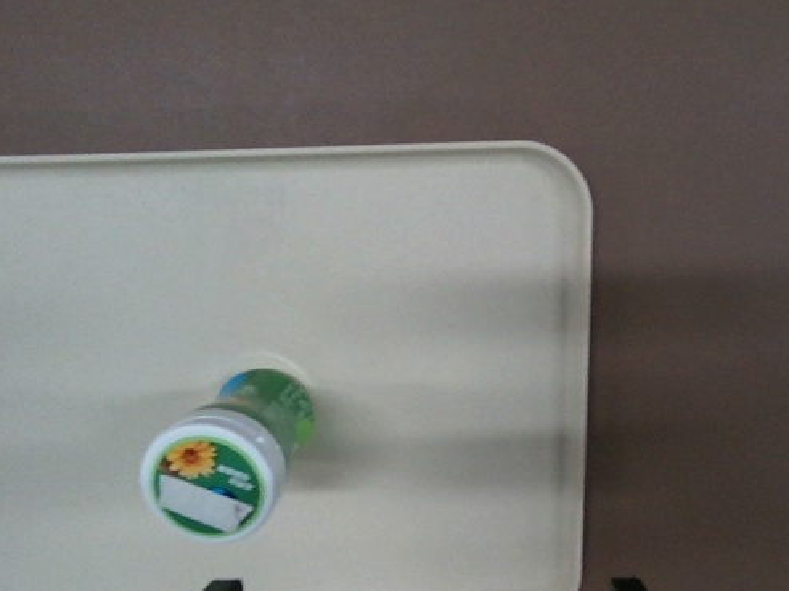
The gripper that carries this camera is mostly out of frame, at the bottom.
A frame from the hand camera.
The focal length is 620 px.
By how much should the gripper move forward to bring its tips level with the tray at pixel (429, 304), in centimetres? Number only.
17.1
